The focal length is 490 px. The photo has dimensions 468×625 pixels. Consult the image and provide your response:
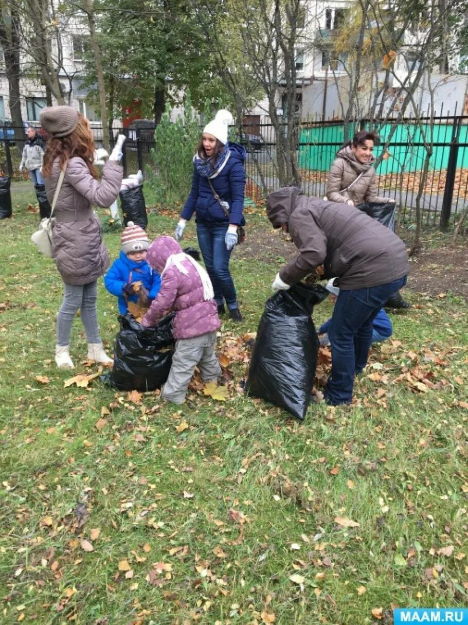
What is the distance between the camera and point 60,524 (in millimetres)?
2352

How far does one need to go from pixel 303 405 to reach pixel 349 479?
538 mm

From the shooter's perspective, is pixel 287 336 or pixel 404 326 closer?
pixel 287 336

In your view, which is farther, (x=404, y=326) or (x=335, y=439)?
(x=404, y=326)

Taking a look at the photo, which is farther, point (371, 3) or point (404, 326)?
point (371, 3)

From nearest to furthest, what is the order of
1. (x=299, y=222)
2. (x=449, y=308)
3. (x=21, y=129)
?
1. (x=299, y=222)
2. (x=449, y=308)
3. (x=21, y=129)

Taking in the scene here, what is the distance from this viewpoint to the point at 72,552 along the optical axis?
7.25 ft

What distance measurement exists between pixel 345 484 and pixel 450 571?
0.63 m

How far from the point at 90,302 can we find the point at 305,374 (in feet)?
5.30

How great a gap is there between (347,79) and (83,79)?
39.9ft

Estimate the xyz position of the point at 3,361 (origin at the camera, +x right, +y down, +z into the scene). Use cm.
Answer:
(-181, 38, 388)

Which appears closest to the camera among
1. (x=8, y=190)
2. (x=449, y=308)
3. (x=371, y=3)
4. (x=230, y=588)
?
(x=230, y=588)

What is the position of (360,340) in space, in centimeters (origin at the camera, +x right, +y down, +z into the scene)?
(87, 19, 339)

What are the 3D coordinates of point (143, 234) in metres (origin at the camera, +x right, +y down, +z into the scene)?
(-0.63, -0.54, 3.44)

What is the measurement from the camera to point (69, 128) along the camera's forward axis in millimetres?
3000

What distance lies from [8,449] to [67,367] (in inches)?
35.4

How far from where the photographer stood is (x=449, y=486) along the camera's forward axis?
2604mm

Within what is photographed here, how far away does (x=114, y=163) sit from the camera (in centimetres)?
312

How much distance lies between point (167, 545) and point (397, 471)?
4.24 feet

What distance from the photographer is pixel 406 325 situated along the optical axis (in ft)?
15.0

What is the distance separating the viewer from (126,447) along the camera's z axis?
2.88 metres

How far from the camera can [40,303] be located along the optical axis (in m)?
5.27

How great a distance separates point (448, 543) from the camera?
2254 mm
